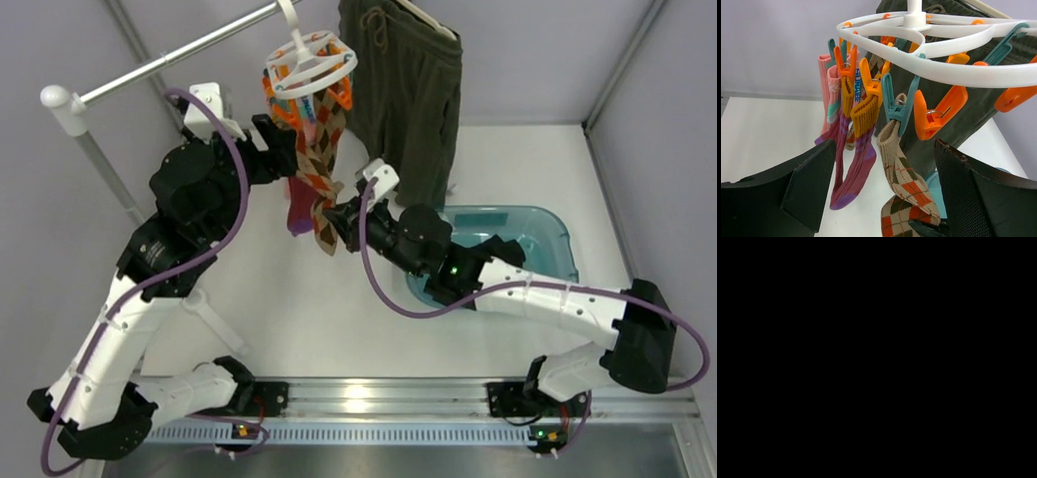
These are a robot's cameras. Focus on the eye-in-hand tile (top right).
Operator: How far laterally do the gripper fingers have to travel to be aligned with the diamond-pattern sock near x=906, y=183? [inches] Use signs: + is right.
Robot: 1.1
